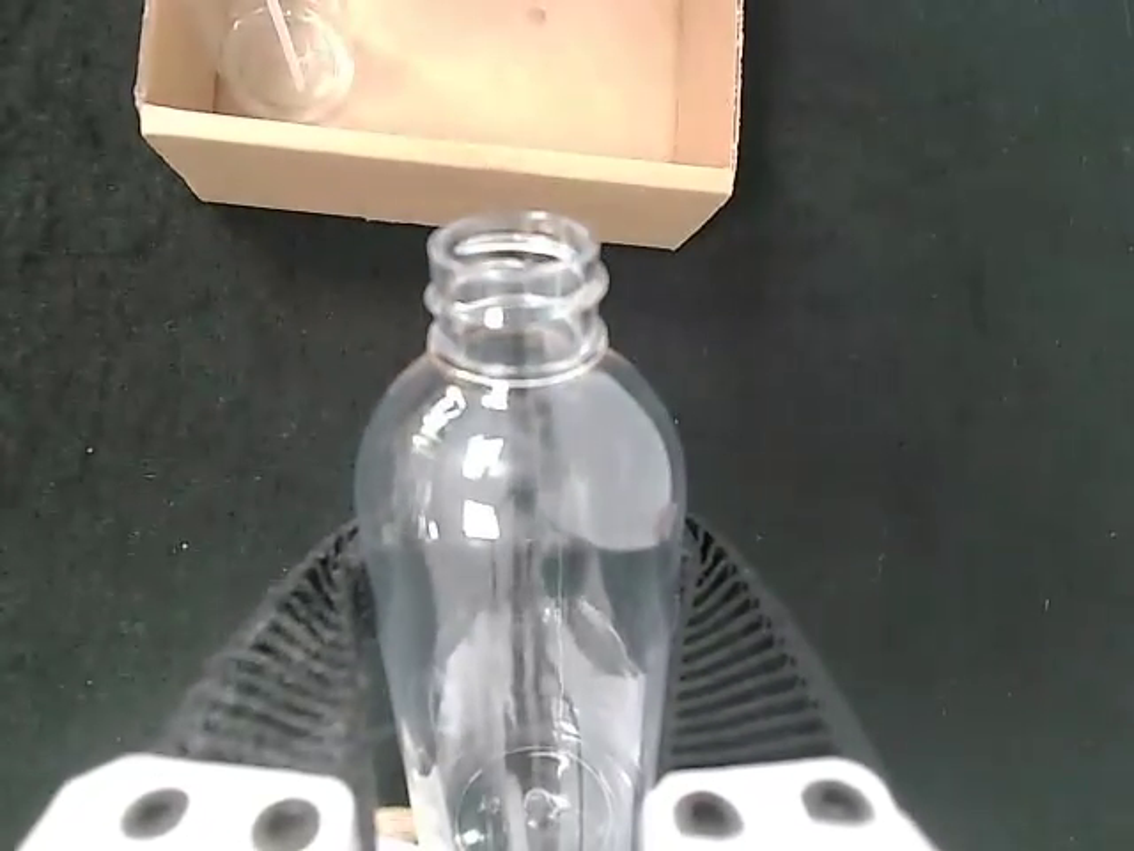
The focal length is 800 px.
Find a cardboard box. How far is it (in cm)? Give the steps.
Pixel: (424, 174)
Opposite edges: (140, 124), (739, 124)
Apparent size = 739 - 140 = 599 px
Physical size ≈ 15.1 cm
Depth = focal length × physical size / apparent size = 800 × 15.1 / 599 = 20.2 cm
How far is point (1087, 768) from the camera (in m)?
0.272
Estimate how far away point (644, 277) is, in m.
0.264
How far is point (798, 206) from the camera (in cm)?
27.1
